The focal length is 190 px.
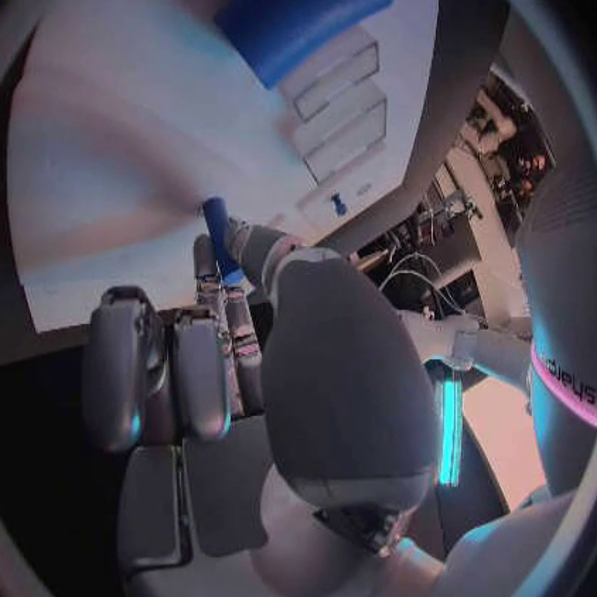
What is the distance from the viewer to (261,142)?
0.350 ft

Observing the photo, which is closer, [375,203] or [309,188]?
[309,188]

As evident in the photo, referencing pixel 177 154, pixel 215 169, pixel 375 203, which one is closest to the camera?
pixel 177 154

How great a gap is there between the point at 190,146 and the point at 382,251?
68.15 inches

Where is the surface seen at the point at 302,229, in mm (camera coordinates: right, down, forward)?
(6, -77, 260)

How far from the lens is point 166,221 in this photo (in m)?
0.113

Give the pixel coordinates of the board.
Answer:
[113, 149]

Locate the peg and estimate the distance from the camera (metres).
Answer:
(214,227), 0.113 metres

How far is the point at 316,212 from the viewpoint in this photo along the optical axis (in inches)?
9.06

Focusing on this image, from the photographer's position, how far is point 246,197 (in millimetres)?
147

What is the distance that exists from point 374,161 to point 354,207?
0.311 feet

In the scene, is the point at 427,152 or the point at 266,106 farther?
the point at 427,152

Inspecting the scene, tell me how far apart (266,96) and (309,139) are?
0.035 m

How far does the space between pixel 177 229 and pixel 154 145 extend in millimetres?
70

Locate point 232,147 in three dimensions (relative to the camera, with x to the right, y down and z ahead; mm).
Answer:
(-39, -75, 99)

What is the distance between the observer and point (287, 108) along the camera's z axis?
0.093 meters

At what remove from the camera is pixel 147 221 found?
0.331ft

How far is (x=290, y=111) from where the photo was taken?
96 millimetres

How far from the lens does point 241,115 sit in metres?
0.083
